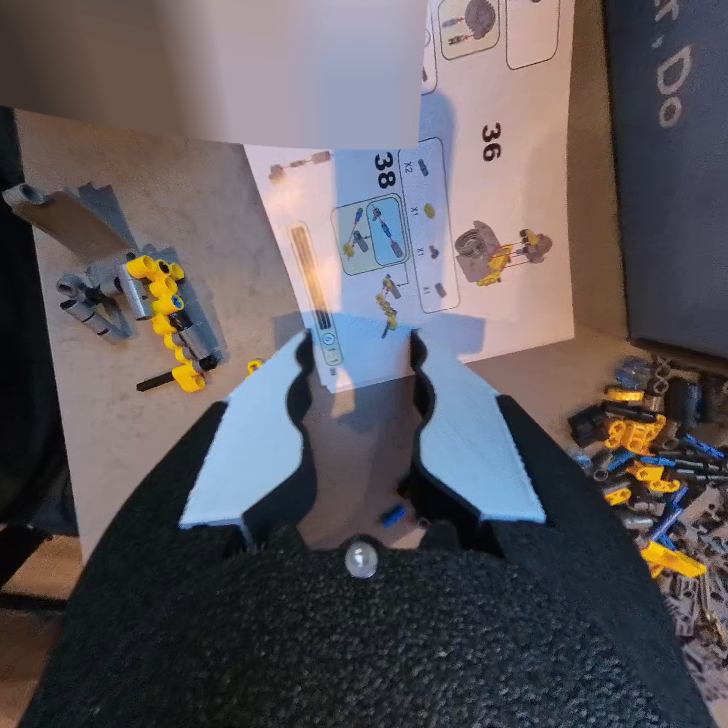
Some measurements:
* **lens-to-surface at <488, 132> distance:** 0.12 m.
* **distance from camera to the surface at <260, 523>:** 0.06 m.
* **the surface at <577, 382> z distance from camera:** 0.16 m.
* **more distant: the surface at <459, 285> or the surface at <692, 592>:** The surface at <692, 592>.
